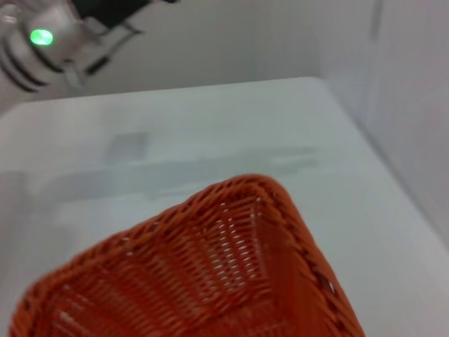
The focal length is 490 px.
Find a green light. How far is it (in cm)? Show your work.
Pixel: (40, 36)
Opposite edges: (30, 37), (53, 37)
Span in the image = 53 - 30 = 23 px
Actual span ~ 2.0 cm
Depth = focal length * actual span / span in the image = 490 * 2.0 / 23 = 42.6 cm
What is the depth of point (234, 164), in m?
0.62
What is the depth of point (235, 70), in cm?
101.2
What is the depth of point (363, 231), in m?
0.52
